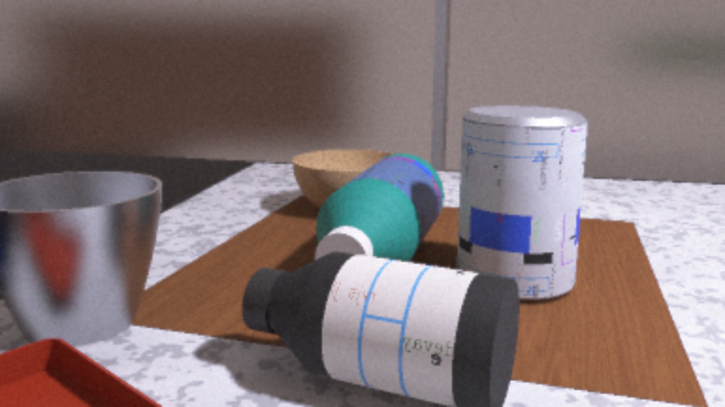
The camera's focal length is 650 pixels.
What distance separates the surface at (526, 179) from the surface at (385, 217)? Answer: approx. 85 millimeters
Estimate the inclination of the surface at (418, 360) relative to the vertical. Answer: approx. 1°
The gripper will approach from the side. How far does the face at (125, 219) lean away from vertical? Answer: approx. 6°
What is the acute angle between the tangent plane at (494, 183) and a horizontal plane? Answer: approx. 90°
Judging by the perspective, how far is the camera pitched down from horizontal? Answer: approx. 15°
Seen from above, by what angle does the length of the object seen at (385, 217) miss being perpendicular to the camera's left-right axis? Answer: approx. 16°
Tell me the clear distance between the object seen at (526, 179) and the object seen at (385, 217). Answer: approx. 22 millimeters
